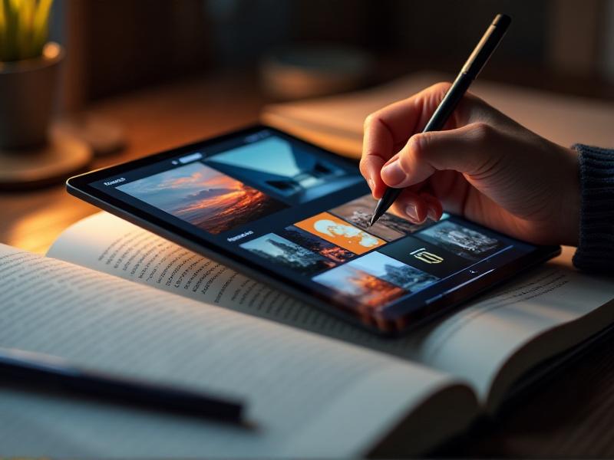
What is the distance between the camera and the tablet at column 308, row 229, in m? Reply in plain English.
The camera is separated from the tablet at column 308, row 229 by 0.639 m.
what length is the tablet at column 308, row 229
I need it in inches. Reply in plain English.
Along its longest axis, the tablet at column 308, row 229 measures 10.0 in.
